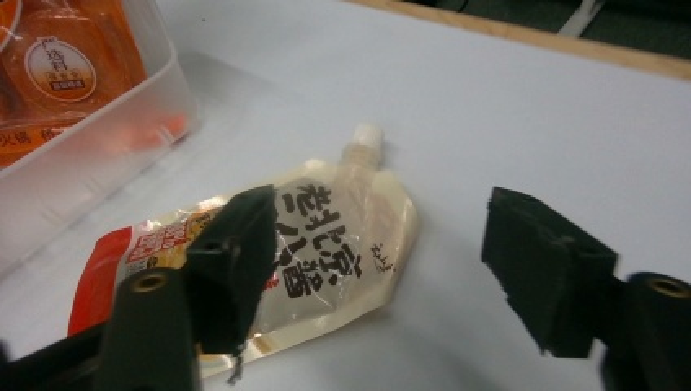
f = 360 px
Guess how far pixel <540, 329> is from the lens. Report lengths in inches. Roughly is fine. About 3 in.
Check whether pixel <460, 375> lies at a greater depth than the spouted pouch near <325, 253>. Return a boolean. False
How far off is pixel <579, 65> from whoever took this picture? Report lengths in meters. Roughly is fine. Somewhere near 0.23 m.
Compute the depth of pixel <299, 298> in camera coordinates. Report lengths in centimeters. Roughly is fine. Depth: 15 cm.
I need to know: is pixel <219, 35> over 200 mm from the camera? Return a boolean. True
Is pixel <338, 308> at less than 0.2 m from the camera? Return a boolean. True
